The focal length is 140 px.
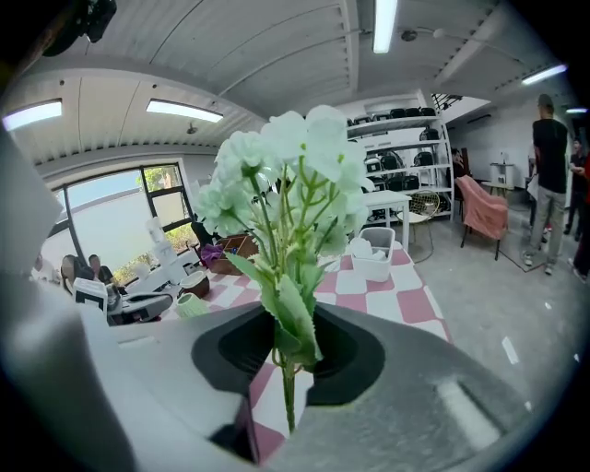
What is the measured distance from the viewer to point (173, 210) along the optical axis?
8.881ft

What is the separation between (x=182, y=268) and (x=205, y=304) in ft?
8.834

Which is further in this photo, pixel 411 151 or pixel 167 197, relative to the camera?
pixel 411 151

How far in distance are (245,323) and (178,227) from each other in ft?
12.517

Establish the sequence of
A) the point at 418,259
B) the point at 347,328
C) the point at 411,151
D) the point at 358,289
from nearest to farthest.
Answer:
the point at 347,328 → the point at 358,289 → the point at 418,259 → the point at 411,151

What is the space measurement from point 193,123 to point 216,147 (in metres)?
1.514

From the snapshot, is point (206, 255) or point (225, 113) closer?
point (206, 255)

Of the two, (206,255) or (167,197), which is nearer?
(206,255)

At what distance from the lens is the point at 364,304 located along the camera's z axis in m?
0.242

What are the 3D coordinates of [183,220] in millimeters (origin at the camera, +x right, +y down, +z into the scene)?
(-2648, -291, 2917)

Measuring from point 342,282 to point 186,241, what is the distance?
3.609m

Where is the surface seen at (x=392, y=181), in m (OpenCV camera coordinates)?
(1.787, -0.918, 2.084)

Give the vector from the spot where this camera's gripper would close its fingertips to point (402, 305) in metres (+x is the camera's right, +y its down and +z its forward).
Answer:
(0.217, 0.086, 0.099)

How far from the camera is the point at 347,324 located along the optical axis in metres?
0.064

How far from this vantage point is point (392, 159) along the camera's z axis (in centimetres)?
194.1

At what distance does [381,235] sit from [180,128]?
3511 mm

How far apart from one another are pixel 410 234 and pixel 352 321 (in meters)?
2.533

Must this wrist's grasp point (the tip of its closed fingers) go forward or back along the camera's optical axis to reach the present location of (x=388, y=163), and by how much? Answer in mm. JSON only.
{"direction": "forward", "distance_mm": 1881}

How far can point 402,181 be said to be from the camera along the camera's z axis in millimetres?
2015

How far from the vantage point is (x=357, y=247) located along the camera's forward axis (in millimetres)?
320

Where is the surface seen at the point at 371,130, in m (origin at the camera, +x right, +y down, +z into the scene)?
(1.505, -1.923, 2.056)

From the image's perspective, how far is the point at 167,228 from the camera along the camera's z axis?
2533 millimetres

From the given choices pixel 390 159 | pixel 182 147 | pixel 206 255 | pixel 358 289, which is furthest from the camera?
pixel 182 147

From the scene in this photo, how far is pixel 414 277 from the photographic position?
0.826ft

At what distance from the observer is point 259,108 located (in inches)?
87.01

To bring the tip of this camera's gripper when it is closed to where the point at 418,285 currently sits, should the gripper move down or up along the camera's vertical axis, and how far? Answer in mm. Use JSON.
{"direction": "down", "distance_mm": 61}

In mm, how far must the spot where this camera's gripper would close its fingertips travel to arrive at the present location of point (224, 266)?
471
